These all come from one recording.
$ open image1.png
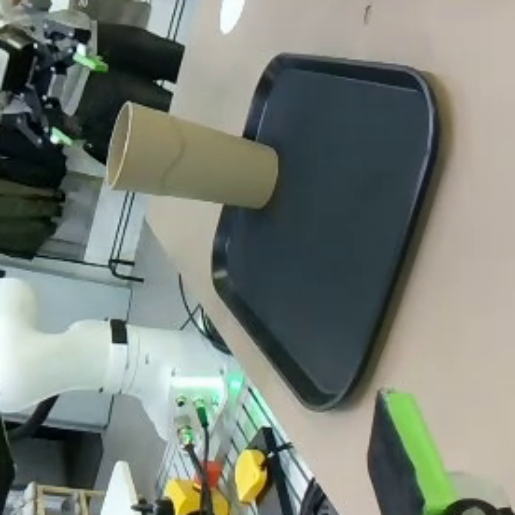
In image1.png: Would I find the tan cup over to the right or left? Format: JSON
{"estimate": "left"}

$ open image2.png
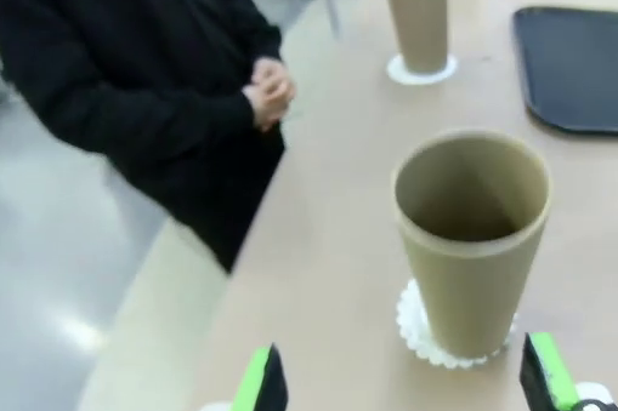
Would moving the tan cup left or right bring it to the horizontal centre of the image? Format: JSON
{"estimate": "left"}

